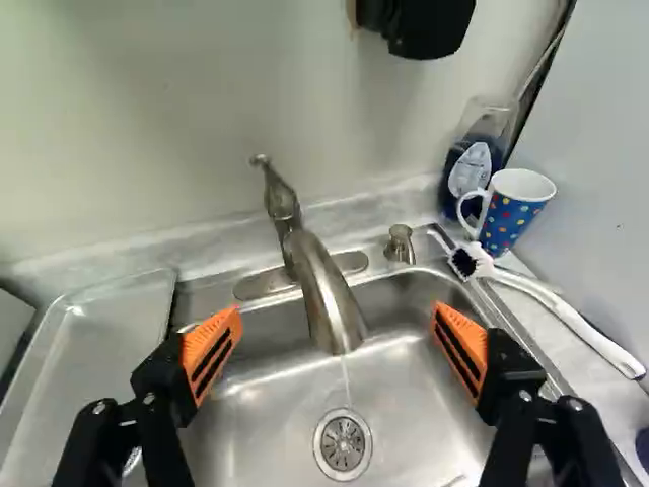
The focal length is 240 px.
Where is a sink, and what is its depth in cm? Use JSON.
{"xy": [248, 435], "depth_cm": 48.0}
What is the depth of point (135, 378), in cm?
10.5
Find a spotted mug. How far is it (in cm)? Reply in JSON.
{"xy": [512, 219], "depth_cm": 38.3}
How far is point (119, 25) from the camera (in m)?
0.25
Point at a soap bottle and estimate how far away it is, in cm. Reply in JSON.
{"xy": [471, 163], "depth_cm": 41.5}
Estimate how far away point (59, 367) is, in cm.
37.4
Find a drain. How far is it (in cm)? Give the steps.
Location: (344, 443)
Edge pixels: (313, 444), (371, 444)
Span in pixels = 371 - 313 = 58 px
Actual span ≈ 11.2 cm
Depth = focal length × actual span / span in pixels = 240 × 11.2 / 58 = 46.3 cm
